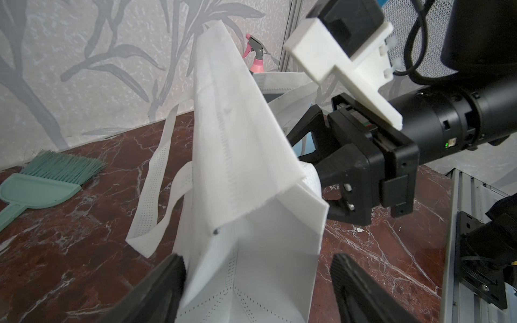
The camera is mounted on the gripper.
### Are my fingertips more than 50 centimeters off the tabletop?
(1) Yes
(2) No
2

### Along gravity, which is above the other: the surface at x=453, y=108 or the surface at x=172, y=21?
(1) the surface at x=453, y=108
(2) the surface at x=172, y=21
1

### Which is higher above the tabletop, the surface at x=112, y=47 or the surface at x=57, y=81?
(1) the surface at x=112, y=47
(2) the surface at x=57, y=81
1

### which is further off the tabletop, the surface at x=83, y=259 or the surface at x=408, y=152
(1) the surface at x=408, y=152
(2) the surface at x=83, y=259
1

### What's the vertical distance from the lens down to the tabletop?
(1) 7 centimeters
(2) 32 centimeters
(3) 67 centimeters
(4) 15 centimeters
2

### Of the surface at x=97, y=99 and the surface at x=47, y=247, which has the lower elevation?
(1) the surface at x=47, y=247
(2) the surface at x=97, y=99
1

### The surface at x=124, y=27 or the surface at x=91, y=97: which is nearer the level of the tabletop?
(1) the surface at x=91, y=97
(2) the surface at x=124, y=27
1

